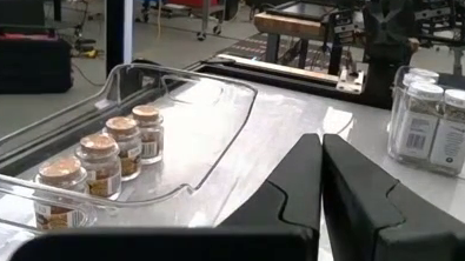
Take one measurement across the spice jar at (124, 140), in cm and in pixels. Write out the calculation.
Actual span ~ 6.8 cm
Edge pixels: (117, 117), (137, 175)
Apparent span = sqrt((137 - 117)**2 + (175 - 117)**2) = 61 px
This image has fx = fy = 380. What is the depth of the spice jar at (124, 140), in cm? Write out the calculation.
Depth = focal length * actual span / apparent span = 380 * 6.8 / 61 = 42.4 cm
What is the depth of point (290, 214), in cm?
6.1
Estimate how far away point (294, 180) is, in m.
0.075
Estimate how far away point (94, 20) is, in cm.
457.1
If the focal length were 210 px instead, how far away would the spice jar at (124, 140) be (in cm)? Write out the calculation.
Depth = focal length * actual span / apparent span = 210 * 6.8 / 61 = 23.4 cm
